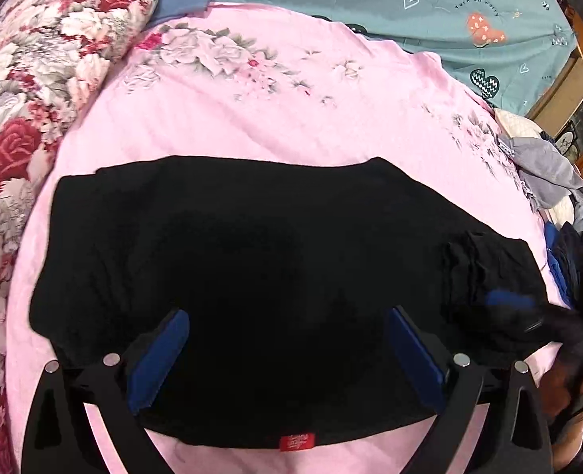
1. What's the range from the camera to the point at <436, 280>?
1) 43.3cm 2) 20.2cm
2)
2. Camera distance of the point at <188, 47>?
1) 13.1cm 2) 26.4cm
2)
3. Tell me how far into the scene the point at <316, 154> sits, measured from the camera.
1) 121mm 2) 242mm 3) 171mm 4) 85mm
2)
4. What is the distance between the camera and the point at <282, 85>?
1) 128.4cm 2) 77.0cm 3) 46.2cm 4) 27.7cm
4)
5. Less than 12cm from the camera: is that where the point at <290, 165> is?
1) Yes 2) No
2)
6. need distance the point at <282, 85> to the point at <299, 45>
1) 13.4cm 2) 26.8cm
1)
